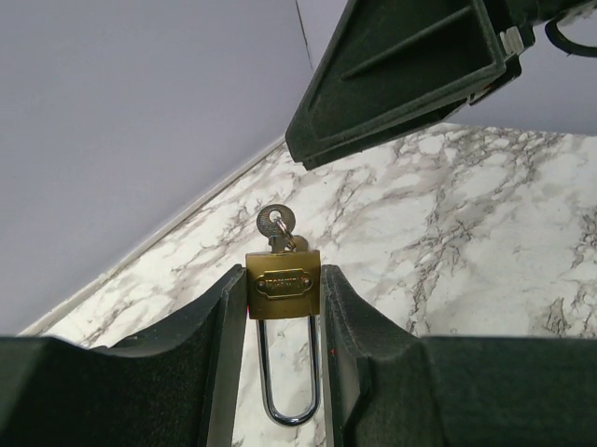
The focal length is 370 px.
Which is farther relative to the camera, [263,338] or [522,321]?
[522,321]

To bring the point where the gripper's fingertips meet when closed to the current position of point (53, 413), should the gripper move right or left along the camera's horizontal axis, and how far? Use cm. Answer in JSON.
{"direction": "left", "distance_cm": 1.9}

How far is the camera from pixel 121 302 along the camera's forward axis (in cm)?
47.8

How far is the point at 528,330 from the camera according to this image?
0.314m

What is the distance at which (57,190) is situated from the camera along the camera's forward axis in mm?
482

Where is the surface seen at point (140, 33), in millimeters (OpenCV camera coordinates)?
(-225, -272, 504)

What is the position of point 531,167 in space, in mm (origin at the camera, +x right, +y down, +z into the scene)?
(300, -80, 474)

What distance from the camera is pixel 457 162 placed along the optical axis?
1.712ft

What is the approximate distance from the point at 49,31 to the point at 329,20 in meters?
0.462

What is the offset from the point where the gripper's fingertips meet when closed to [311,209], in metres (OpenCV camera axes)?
(0.020, -0.046, 0.377)

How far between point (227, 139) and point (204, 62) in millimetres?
133

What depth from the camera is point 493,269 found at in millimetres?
369

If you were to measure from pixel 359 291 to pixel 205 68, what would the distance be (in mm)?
447

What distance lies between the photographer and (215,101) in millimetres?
627

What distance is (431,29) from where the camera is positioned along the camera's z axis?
128 millimetres

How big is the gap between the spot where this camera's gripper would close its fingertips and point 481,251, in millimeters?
314

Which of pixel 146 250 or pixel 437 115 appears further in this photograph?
pixel 146 250

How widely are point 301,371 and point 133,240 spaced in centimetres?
38.0

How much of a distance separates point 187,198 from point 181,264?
167 millimetres

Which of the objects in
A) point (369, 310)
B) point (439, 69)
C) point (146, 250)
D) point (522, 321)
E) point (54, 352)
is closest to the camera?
point (54, 352)

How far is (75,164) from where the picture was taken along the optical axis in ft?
1.605

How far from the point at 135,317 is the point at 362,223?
1.011 ft

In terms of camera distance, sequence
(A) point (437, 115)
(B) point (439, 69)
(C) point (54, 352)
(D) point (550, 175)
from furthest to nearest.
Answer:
(D) point (550, 175)
(A) point (437, 115)
(B) point (439, 69)
(C) point (54, 352)

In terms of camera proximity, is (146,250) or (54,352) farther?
(146,250)

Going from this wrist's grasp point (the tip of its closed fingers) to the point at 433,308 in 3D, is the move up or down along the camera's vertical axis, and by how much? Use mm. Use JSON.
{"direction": "down", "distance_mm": 60}

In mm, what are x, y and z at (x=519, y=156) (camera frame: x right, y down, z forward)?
(298, -98, 497)

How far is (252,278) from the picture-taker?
142 millimetres
